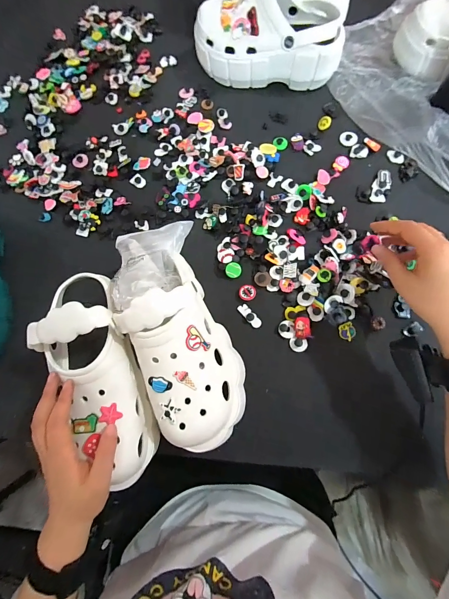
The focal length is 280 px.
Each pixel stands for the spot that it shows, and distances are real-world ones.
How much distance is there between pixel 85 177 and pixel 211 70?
0.971 feet

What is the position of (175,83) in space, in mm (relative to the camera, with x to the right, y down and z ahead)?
(-92, -408, 539)

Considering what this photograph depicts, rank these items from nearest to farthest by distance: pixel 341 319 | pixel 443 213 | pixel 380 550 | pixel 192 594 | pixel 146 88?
pixel 192 594
pixel 341 319
pixel 443 213
pixel 146 88
pixel 380 550

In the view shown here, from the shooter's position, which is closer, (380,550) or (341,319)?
(341,319)

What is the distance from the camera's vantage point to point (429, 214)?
45.3 cm

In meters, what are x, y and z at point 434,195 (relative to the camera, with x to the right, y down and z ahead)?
(0.336, -0.167, 0.456)

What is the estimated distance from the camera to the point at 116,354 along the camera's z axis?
12.91 inches

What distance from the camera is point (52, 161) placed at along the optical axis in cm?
50.2

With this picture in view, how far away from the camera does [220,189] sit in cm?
47.6

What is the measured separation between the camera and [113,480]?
1.009ft

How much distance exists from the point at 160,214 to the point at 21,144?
296 mm

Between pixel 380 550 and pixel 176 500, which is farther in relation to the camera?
pixel 380 550

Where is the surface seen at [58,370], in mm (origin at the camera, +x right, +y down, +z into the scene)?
(-183, 78, 314)

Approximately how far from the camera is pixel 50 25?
1.912ft

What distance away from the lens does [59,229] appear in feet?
1.577

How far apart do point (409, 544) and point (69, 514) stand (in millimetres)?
747

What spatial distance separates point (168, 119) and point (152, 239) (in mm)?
292

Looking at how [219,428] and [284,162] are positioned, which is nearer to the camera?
[219,428]

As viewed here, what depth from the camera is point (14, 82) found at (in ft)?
1.830

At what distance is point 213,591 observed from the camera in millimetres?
285

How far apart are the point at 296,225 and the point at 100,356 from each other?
341mm

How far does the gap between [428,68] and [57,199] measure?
2.199ft

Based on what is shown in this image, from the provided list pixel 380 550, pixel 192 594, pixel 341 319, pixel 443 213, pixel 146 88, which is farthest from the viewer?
pixel 380 550
